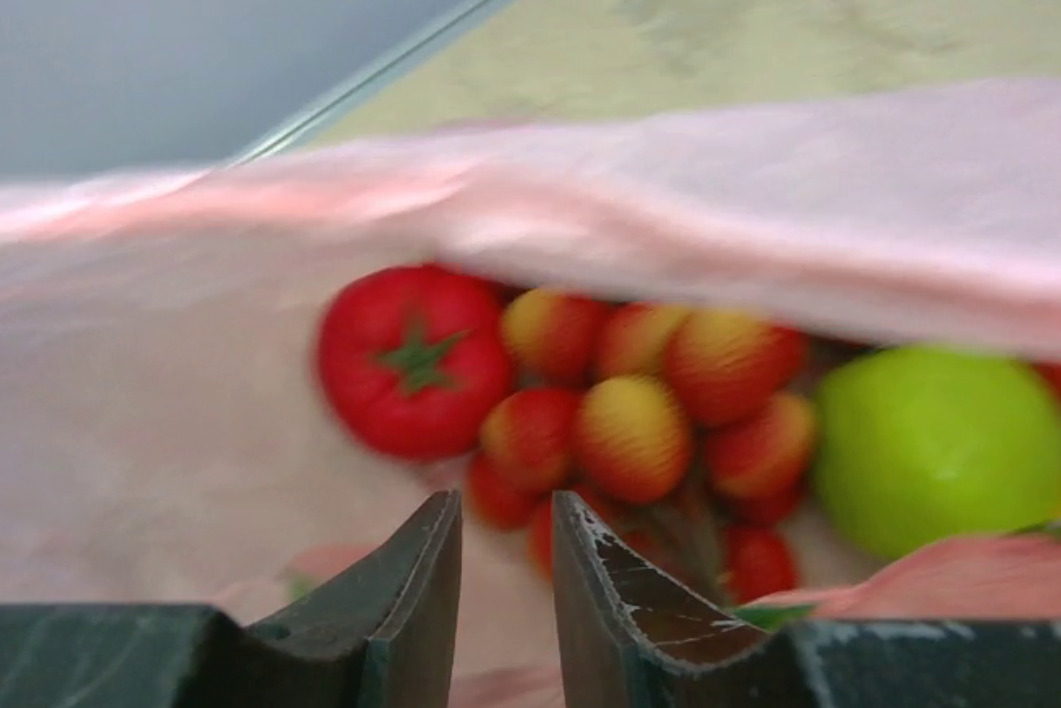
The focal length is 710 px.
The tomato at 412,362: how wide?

~7.3 centimetres

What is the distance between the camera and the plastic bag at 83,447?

~34.0 centimetres

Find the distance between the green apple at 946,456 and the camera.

~21.0 centimetres

